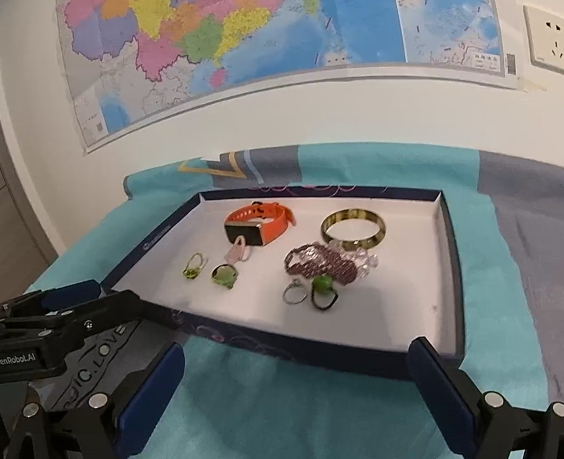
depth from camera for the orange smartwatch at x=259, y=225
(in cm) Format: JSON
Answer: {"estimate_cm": 25.8}
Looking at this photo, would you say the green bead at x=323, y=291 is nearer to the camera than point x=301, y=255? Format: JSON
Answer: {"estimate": true}
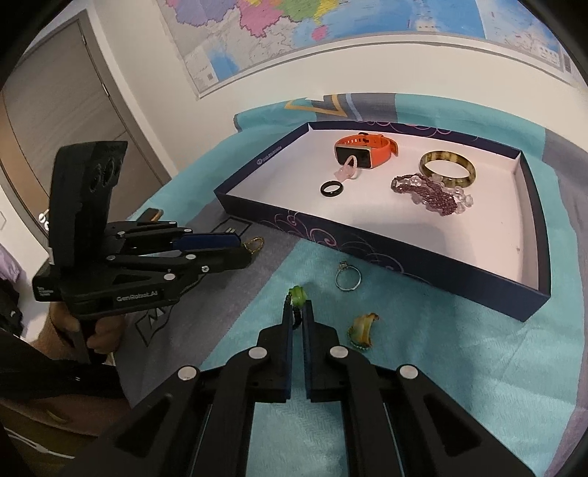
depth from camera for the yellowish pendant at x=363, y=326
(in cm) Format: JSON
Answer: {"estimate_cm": 11.1}
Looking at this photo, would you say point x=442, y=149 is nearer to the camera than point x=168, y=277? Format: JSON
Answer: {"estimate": false}
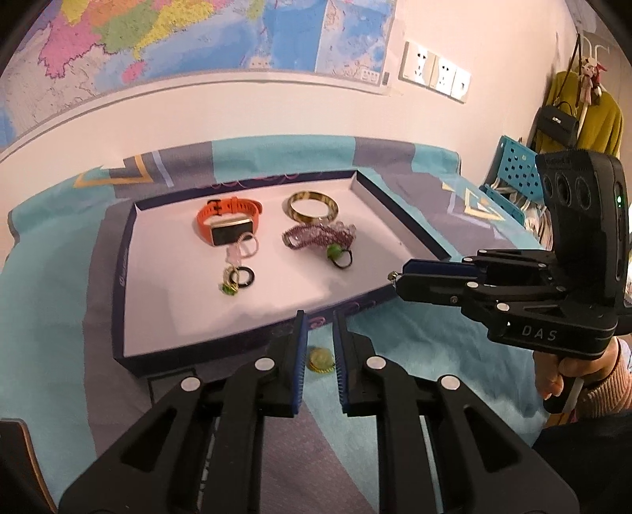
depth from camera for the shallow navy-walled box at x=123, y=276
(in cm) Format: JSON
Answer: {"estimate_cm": 15.2}
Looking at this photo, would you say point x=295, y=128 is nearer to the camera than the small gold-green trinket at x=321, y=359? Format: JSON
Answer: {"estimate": false}
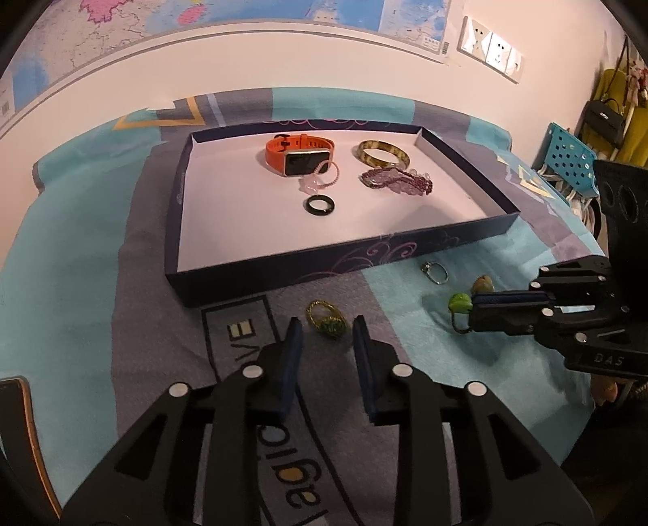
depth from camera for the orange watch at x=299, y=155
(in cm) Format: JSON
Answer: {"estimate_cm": 20.0}
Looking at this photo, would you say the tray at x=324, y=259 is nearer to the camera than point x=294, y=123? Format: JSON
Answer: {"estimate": true}
